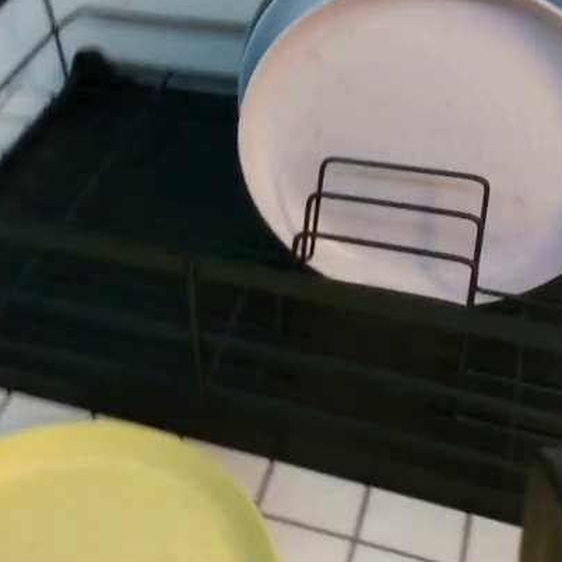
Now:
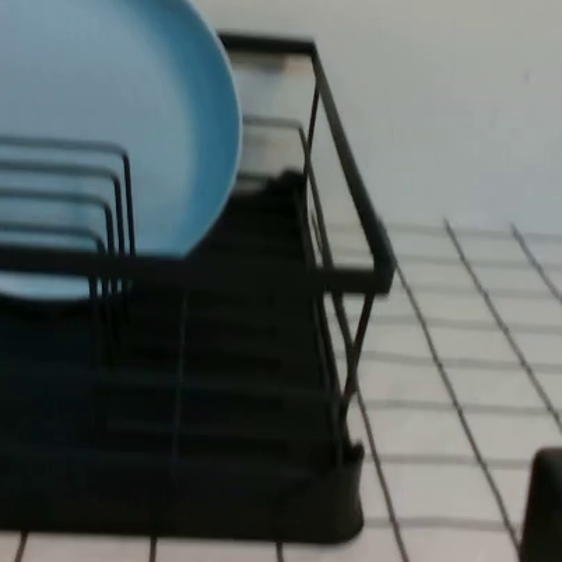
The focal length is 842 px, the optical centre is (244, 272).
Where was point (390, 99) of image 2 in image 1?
out of view
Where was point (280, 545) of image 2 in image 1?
out of view
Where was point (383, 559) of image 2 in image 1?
out of view
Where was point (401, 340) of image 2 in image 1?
out of view
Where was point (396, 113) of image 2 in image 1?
out of view
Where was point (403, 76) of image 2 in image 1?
out of view
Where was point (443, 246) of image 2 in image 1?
out of view
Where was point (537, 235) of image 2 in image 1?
out of view
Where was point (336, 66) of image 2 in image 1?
out of view
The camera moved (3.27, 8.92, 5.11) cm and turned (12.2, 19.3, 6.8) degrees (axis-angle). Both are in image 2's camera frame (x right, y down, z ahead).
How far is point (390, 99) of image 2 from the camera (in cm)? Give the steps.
In image 1: out of view, so can't triangulate
Depth ≈ 57.9 cm
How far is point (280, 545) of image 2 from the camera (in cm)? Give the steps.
In image 1: out of view, so can't triangulate
Depth ≈ 35.8 cm
